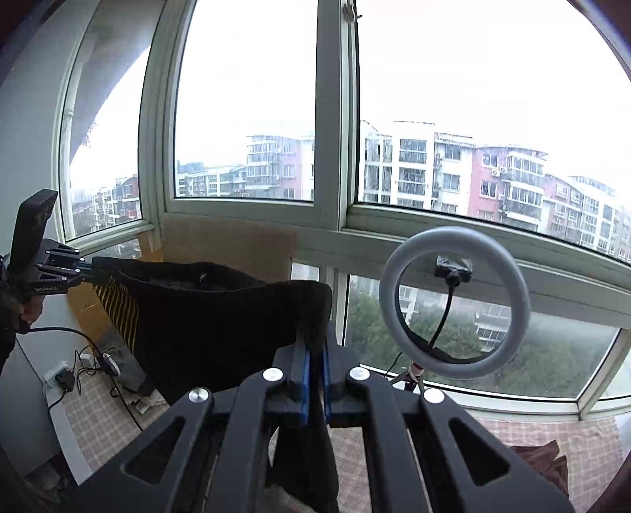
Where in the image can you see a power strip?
(112, 364)

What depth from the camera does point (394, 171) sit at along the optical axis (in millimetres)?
428

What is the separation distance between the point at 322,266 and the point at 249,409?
0.47 m

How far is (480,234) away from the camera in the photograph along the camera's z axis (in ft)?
0.81

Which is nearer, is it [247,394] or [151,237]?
[247,394]

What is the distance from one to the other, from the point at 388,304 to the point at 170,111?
0.91 meters

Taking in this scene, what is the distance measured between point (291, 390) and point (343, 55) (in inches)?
21.49

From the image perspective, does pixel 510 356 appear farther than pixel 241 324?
Yes

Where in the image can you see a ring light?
(454, 304)

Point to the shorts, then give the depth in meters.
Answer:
[221,320], 0.161 meters

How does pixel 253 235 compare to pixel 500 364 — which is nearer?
pixel 500 364

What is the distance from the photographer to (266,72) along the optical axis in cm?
46.0

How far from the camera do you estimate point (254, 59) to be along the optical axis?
0.46 metres

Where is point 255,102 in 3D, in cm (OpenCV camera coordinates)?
(-15.5, -40.4, 50.3)

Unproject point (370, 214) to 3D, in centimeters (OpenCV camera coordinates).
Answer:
(10.5, -9.1, 45.9)

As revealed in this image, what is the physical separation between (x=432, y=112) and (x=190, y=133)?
0.71 metres

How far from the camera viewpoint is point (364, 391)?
0.228 feet

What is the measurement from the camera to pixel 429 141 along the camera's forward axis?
375mm

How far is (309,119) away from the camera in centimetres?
45.4

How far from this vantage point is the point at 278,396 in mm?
74
